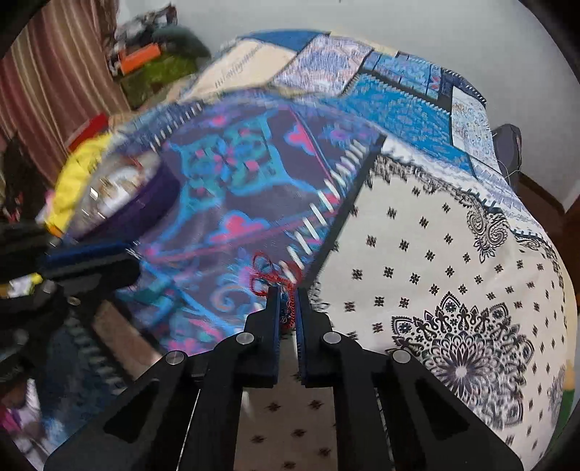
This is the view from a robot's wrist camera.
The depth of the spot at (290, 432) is 9 centimeters.
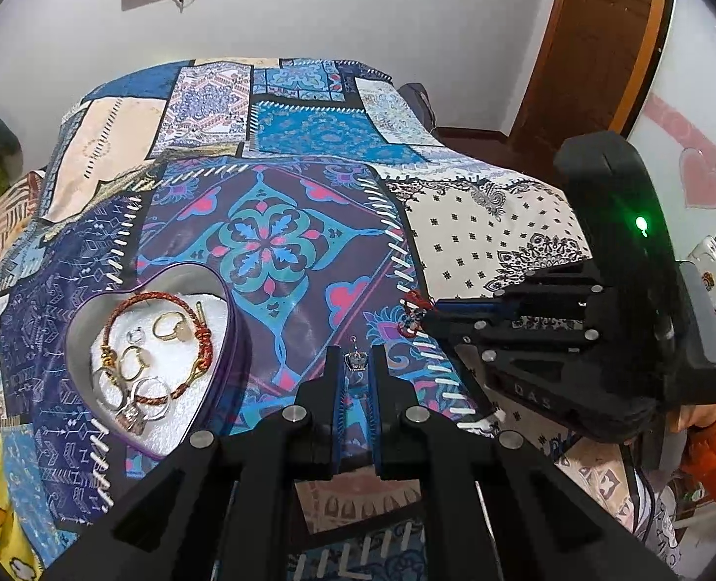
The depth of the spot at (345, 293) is 18 centimeters.
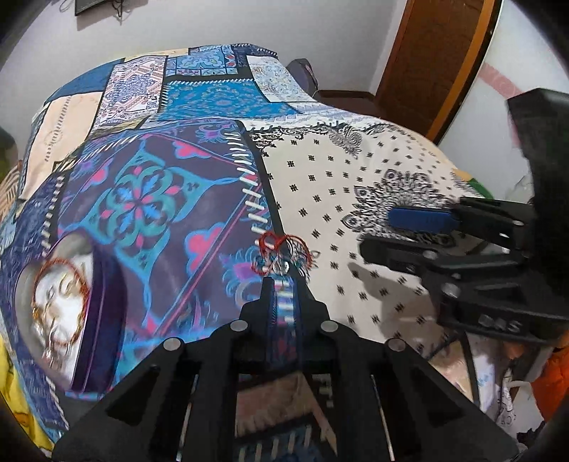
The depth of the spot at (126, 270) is 12 centimeters.
